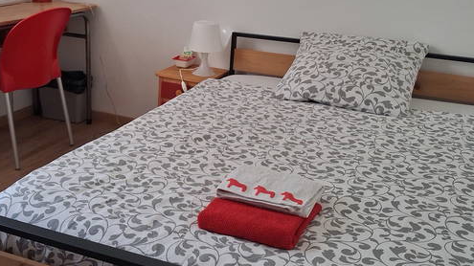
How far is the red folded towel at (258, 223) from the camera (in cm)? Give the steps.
Opposite edges: (197, 216), (309, 223)
Physical size ≈ 30.7 cm
Size in pixels = √((309 − 197)² + (223 − 216)²) = 112 px
Focal length ≈ 590 px
Distance from the camera = focal length × physical size ÷ size in pixels = 590 × 30.7 ÷ 112 = 161.7 cm
